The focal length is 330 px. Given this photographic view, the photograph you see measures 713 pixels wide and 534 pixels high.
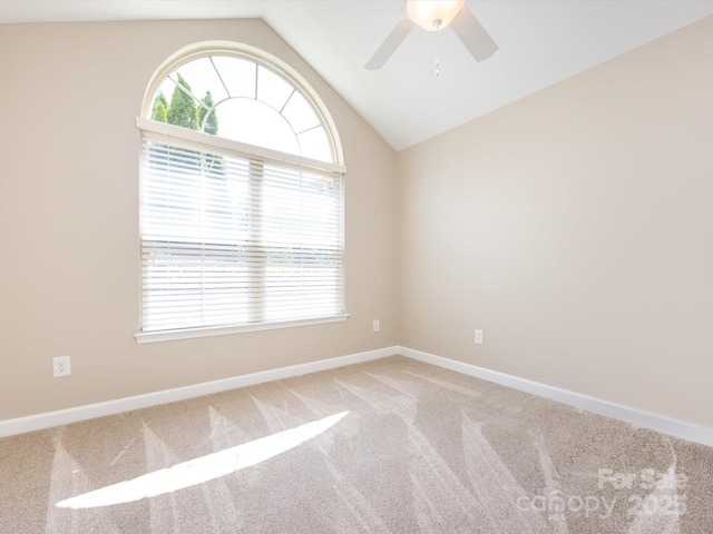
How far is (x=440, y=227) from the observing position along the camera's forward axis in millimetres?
3174

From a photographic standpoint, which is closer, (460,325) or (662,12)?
(662,12)

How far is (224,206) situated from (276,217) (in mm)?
434

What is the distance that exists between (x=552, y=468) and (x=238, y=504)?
1385 mm

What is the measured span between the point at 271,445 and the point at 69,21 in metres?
2.80

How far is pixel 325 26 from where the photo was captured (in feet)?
8.17

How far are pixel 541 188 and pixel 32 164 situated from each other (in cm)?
330

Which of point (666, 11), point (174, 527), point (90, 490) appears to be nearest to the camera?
point (174, 527)

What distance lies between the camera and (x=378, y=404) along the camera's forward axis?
2.29 m

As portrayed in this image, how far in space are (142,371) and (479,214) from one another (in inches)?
112

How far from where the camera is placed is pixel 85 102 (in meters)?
2.06

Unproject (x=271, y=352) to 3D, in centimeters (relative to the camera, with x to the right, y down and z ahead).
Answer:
(-72, 72, 279)

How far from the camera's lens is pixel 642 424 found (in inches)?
76.3

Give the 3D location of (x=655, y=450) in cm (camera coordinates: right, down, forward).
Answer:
(153, 94, 168)

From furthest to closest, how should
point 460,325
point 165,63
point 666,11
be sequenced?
point 460,325 > point 165,63 > point 666,11

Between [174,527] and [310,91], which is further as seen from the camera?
[310,91]

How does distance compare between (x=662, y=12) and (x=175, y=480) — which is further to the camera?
(x=662, y=12)

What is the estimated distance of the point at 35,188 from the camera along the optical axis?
6.32 ft

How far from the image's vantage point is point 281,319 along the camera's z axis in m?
2.85

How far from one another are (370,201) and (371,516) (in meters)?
2.71

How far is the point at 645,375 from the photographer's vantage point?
1.95 m

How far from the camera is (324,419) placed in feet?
6.73

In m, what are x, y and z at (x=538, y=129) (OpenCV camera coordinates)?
(1.35, -1.02, 2.44)
